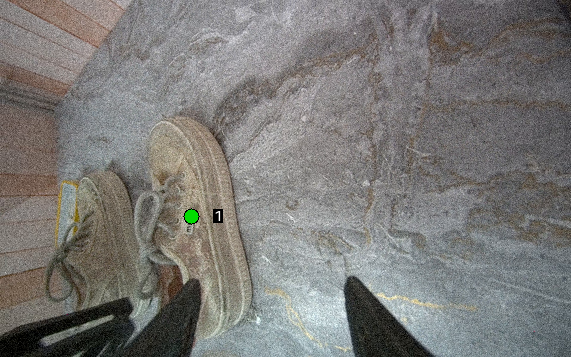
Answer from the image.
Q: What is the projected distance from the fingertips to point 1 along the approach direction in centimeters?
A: About 10.8 cm along the axis.
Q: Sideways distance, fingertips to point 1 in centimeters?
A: 8.8 cm to the left to line up with point 1.
